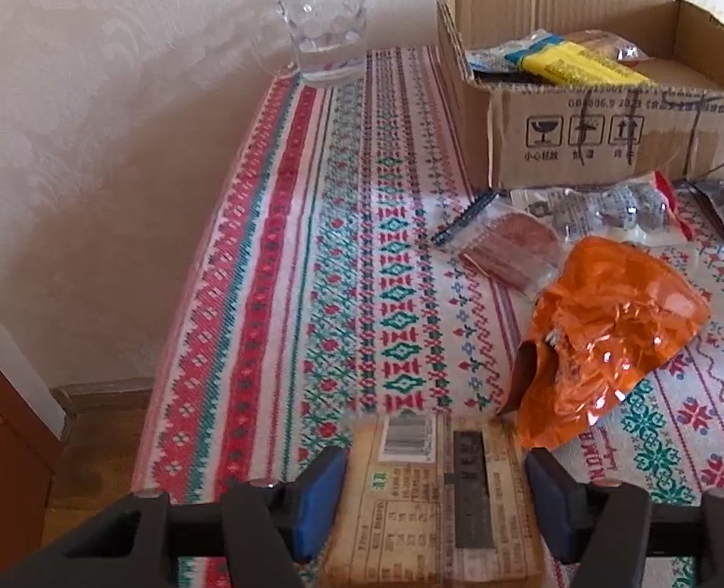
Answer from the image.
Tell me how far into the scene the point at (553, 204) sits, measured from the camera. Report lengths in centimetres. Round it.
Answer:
Roughly 27cm from the viewpoint.
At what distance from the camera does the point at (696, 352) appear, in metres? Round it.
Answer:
That's 0.21m.
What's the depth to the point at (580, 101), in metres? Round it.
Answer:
The point at (580, 101) sits about 0.25m away.
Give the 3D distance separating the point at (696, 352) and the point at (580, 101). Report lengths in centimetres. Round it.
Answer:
Looks like 14cm.
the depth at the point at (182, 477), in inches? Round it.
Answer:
Estimated at 8in.
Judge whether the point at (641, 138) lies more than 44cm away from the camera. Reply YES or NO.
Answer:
NO
